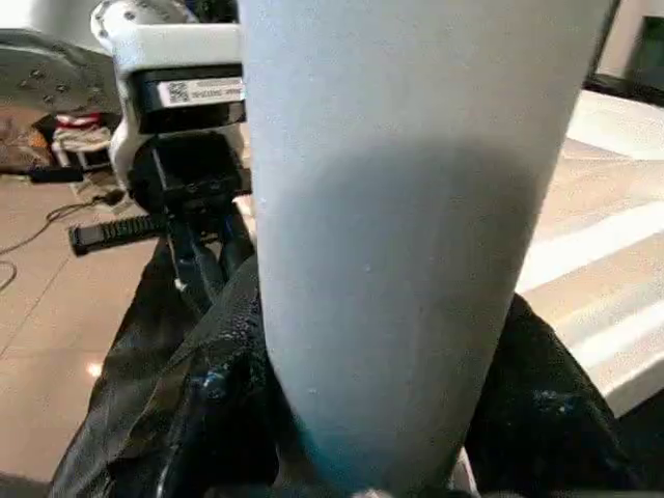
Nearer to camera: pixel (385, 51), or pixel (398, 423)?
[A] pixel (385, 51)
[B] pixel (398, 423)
A

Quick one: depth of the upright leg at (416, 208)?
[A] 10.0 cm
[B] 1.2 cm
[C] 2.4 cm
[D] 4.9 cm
D

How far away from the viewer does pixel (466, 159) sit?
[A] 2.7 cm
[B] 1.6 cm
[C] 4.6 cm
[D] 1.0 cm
C

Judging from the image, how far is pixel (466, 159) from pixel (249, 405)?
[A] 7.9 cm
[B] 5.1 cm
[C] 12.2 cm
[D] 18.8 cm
B

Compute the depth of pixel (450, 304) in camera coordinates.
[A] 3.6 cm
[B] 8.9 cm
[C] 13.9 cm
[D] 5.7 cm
D

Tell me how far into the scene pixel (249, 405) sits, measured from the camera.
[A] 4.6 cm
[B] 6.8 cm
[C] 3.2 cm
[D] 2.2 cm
B

